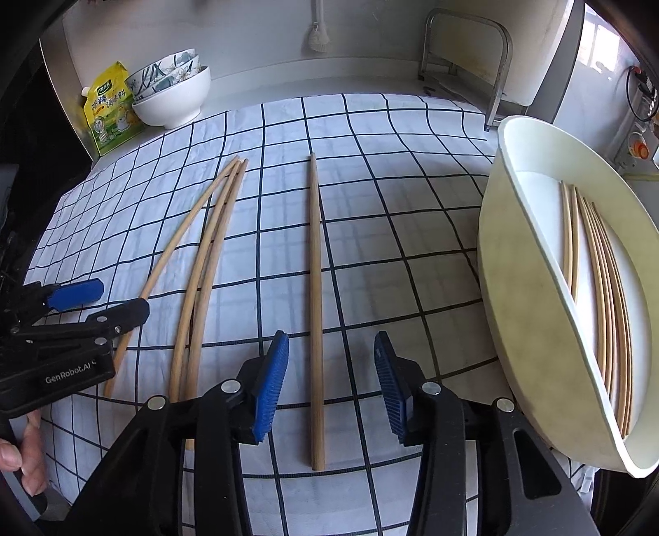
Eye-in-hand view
Q: Of the two, the spot at pixel (497, 283) and the spot at pixel (338, 334), which is closest to the camera?
A: spot at pixel (497, 283)
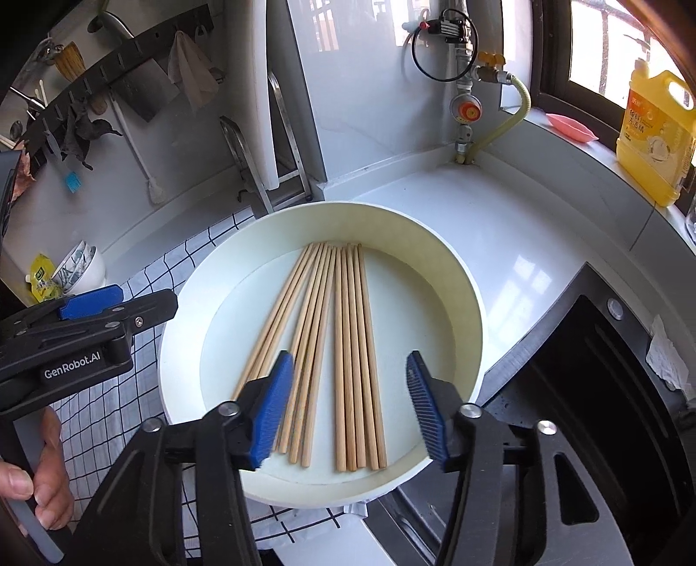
Q: Of the two, the spot at pixel (456, 334) and the spot at pixel (489, 261), which is closest to the camera?
A: spot at pixel (456, 334)
